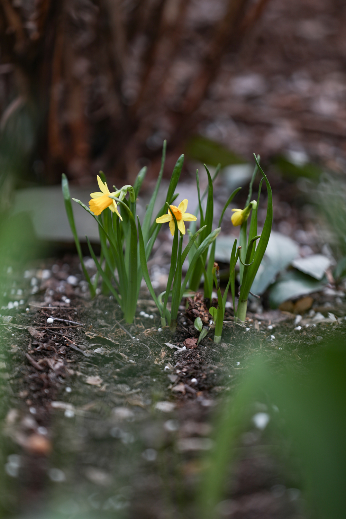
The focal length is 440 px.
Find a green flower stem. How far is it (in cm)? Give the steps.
Location: (176, 288)
Edges: (172, 332), (181, 233)
Apparent size = sqrt((181 - 172)^2 + (332 - 233)^2) = 99 px
Real size: about 11.5 cm
Depth = focal length * real size / apparent size = 440 * 11.5 / 99 = 51.1 cm
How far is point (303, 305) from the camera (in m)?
0.629
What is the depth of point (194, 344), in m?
0.515
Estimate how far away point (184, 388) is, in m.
0.468
